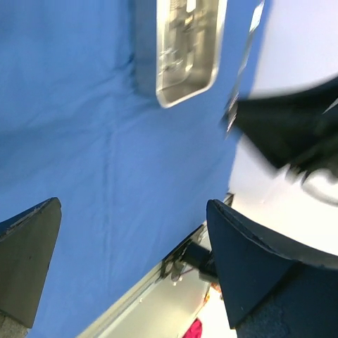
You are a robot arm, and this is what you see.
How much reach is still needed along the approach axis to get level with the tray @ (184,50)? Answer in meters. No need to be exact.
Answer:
0.33
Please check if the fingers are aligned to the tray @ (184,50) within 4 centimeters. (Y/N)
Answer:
N
